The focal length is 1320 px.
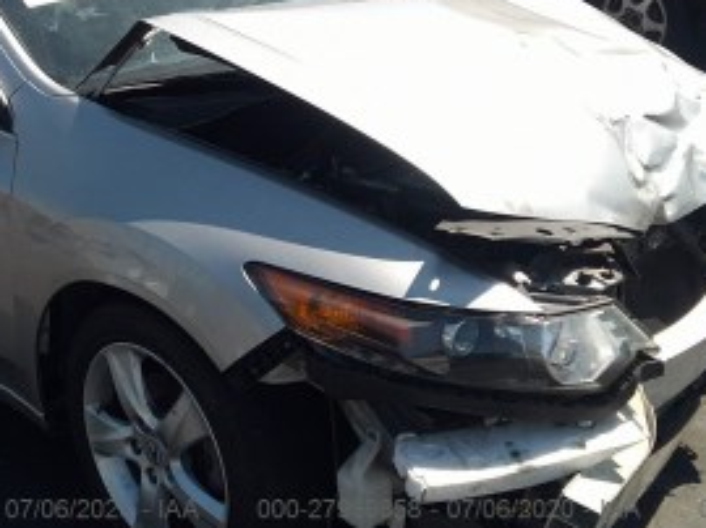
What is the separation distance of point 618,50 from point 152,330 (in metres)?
1.52

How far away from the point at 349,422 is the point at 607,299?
0.61m

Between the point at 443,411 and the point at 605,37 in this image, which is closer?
the point at 443,411

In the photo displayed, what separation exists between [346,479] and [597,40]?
1572mm

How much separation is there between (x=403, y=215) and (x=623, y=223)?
476mm

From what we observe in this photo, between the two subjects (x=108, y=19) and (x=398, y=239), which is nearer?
(x=398, y=239)

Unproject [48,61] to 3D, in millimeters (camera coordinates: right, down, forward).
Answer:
(-806, -536, 3435)

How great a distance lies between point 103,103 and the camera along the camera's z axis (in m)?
3.26

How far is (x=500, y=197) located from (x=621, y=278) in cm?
33

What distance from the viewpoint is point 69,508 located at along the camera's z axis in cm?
360

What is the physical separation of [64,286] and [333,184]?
2.37 feet

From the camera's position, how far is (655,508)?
3601 mm

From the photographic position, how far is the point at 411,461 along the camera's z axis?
263cm

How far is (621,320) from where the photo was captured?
283 cm

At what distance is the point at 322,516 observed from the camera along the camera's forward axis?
298 cm

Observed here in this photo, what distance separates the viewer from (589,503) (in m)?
2.67

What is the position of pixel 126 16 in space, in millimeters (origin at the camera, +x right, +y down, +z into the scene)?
(-635, -695, 3659)

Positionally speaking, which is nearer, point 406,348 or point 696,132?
point 406,348

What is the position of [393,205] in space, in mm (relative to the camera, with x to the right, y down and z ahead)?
(88, -130, 2925)

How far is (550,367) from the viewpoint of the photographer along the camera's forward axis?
2.69 meters

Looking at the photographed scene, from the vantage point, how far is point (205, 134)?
316 cm
